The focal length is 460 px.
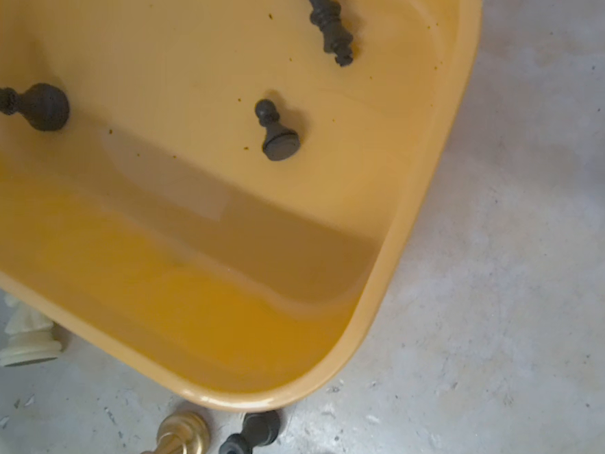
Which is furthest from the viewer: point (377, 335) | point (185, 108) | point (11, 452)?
point (11, 452)

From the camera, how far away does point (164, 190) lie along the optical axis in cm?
23.2

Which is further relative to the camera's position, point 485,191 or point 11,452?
point 11,452

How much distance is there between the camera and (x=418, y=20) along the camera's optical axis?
17.8cm

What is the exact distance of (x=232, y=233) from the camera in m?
0.219

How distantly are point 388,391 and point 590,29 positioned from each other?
0.160 meters

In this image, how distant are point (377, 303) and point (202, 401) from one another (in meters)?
0.064

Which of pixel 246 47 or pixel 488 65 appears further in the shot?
pixel 246 47

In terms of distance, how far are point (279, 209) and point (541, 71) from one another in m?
0.121

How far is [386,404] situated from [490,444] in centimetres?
4.6

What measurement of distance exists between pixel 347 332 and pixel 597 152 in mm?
114

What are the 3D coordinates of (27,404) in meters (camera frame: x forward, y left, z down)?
(0.282, 0.139, 0.086)

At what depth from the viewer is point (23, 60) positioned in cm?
25.7

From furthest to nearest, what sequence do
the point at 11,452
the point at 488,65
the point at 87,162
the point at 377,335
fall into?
the point at 11,452 > the point at 87,162 > the point at 377,335 > the point at 488,65

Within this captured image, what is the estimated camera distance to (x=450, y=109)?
11.6 centimetres

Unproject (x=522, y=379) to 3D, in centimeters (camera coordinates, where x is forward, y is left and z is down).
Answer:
(17.4, -8.9, 5.8)

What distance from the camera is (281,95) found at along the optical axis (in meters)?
0.205

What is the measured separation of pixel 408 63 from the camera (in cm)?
18.1

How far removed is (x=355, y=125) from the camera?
0.192 meters

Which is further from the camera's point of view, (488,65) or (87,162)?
(87,162)

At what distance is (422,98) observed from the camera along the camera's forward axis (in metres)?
0.179

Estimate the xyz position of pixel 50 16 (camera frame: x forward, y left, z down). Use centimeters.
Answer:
(25.0, 11.7, -9.5)

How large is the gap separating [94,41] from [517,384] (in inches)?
9.46
